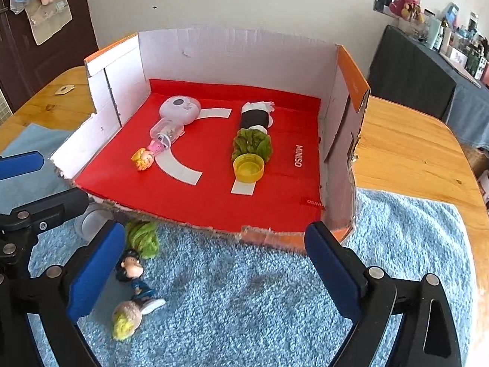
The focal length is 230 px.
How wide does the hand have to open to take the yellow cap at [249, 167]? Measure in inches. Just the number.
1.2

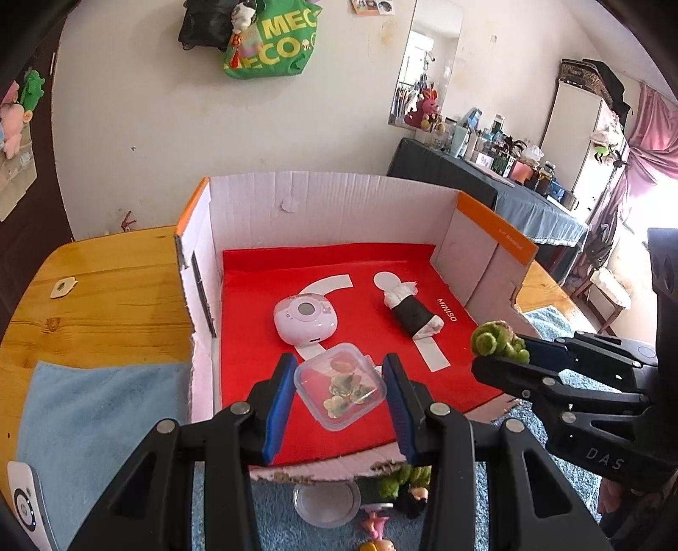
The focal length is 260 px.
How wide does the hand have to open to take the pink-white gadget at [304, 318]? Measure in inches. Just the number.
2.0

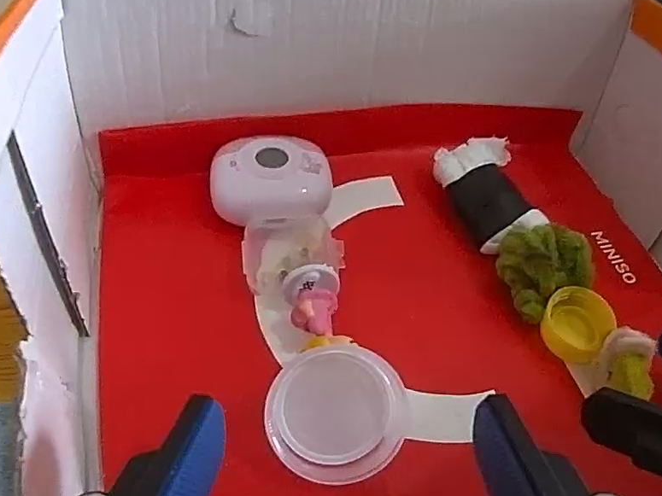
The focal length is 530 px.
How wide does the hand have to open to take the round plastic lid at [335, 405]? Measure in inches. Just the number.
1.6

